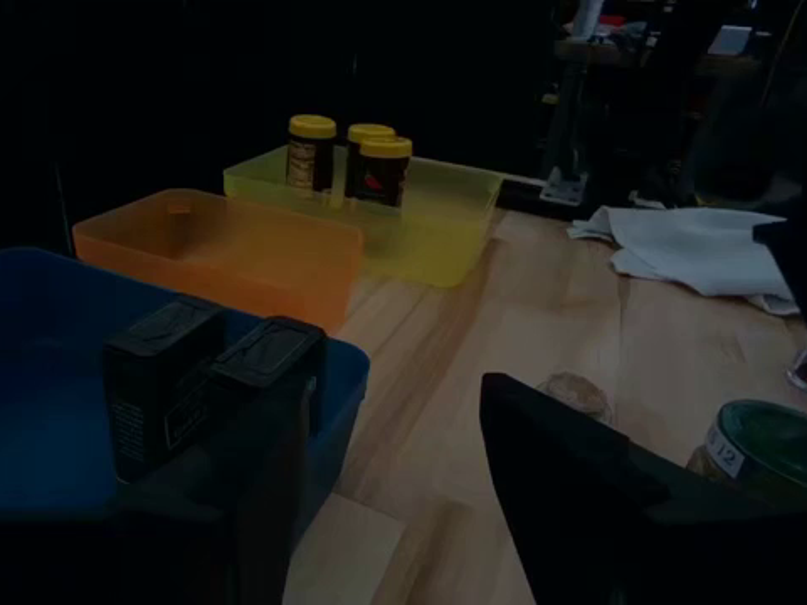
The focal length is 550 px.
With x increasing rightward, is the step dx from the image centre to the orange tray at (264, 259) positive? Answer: no
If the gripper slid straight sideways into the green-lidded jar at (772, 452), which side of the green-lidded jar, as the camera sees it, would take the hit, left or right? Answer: left
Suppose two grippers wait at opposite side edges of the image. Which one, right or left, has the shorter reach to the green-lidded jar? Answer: right
